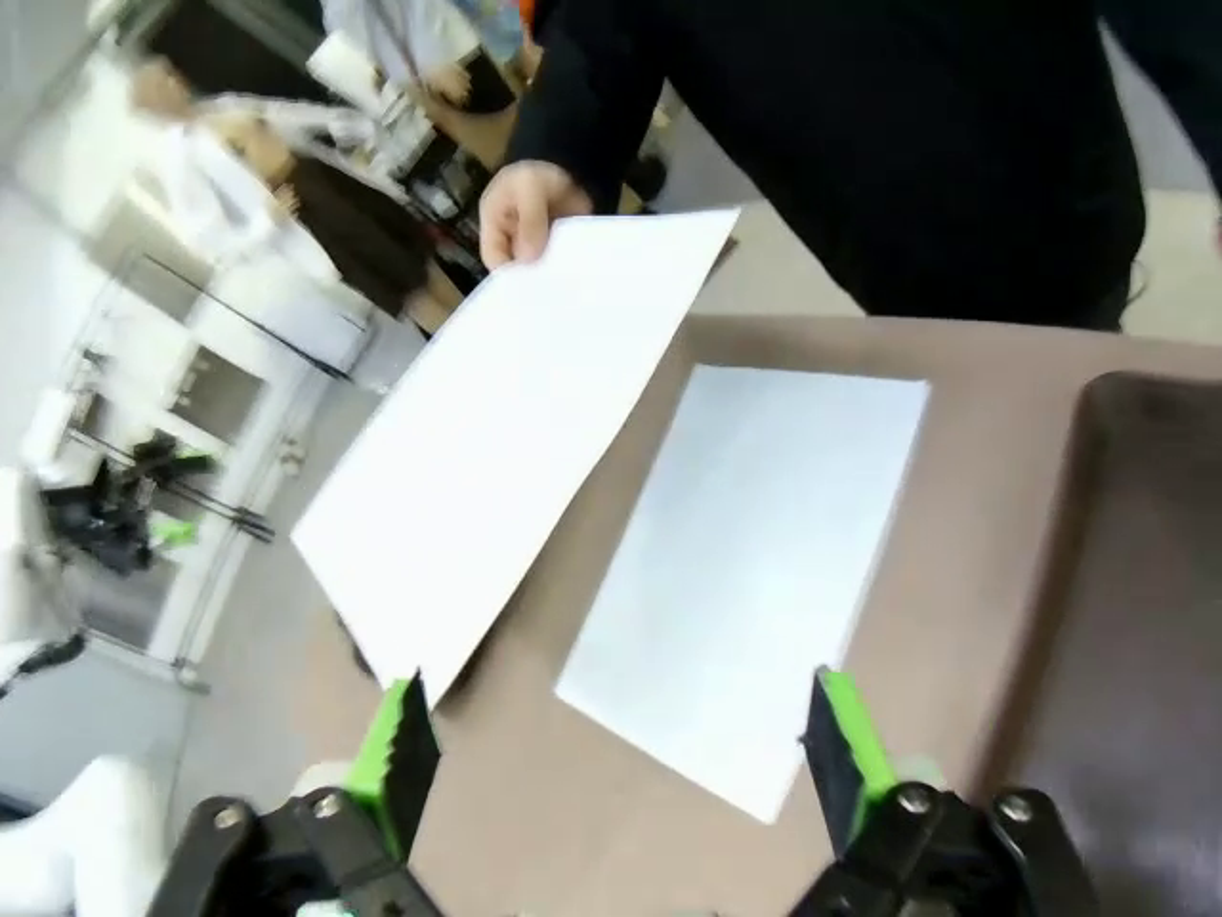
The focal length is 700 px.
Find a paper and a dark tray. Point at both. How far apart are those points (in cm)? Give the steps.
Paper: pixel (736, 583), depth ≈ 46.4 cm
Dark tray: pixel (1114, 717), depth ≈ 24.9 cm
Difference in the image plane ≈ 15.4 cm
Depth difference = 46.4 - 24.9 = 21.5 cm
Total distance = √(difference in the image plane² + depth difference²) = √(15.4² + 21.5²) = 26.4 cm
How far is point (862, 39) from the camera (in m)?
0.36
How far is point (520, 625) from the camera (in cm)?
61.2
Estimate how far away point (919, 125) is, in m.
0.39
